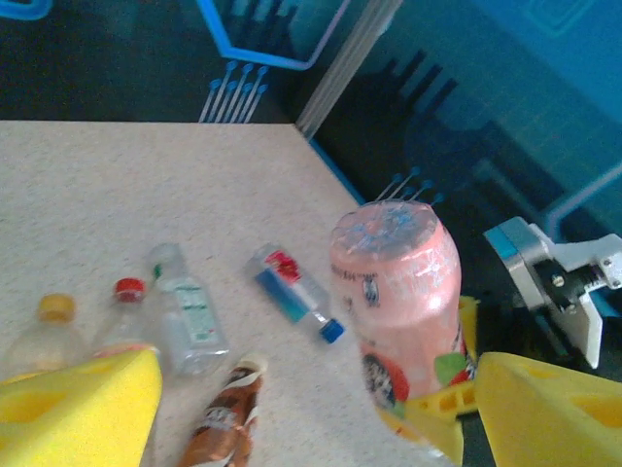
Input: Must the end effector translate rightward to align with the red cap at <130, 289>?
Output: No
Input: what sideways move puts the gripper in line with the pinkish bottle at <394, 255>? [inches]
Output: Right: 1.4 inches
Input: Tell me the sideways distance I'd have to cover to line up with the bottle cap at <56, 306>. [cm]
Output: Left: 24.2 centimetres
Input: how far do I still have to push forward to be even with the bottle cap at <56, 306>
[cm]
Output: 20.8 centimetres
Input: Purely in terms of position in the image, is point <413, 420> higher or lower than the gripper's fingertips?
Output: Lower
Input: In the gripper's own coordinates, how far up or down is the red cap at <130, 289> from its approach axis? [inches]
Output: Down: 6.3 inches
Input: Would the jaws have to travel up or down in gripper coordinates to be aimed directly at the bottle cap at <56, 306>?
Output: Down
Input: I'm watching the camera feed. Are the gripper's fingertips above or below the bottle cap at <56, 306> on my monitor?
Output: Below
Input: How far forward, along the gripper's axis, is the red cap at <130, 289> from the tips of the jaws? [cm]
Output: 25.5 centimetres
